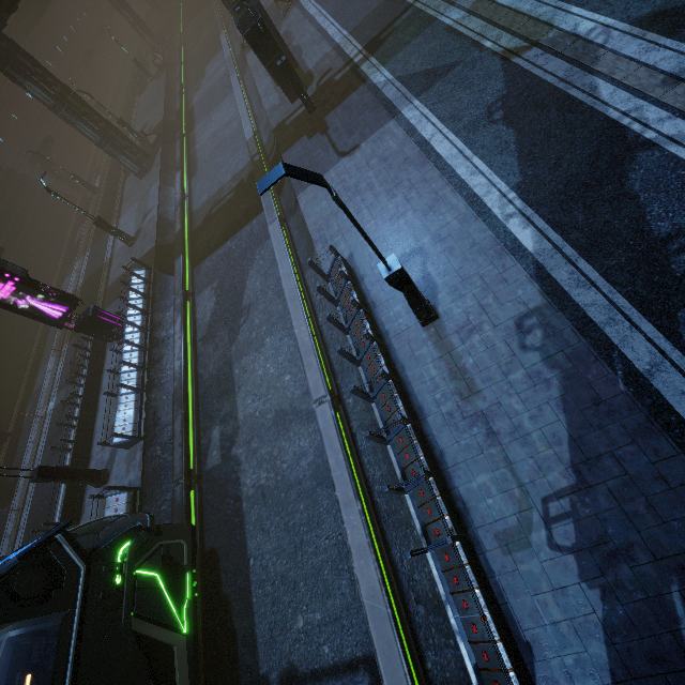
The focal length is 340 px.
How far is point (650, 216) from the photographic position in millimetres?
7508

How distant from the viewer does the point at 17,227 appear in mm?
30562

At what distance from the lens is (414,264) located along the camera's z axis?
10.4 metres

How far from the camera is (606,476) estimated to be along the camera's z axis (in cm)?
625

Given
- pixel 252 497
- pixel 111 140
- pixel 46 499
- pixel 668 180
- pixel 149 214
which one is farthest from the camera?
pixel 111 140

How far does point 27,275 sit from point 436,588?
62.3 ft

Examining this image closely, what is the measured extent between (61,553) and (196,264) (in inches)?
613

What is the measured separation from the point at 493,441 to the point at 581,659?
358 centimetres

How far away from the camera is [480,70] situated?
12156 millimetres

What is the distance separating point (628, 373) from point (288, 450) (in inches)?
368

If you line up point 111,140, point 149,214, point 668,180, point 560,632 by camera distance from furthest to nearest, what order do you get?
point 111,140 → point 149,214 → point 668,180 → point 560,632

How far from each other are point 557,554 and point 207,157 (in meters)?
29.9

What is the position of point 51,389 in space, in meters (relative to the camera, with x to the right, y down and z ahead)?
(-18.21, 2.92, 21.47)

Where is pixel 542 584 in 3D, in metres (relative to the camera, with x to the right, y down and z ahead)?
(3.58, 4.34, 6.14)

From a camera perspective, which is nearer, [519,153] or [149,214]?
[519,153]

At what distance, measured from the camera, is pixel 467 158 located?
10883 millimetres

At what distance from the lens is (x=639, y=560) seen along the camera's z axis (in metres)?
5.64

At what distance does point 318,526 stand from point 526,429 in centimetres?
636

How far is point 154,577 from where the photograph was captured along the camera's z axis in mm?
9359

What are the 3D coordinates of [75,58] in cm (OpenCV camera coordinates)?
(-4149, -4415, 5322)

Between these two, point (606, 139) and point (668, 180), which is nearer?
point (668, 180)

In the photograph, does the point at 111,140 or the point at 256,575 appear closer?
the point at 256,575

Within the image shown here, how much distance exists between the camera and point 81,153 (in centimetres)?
4328
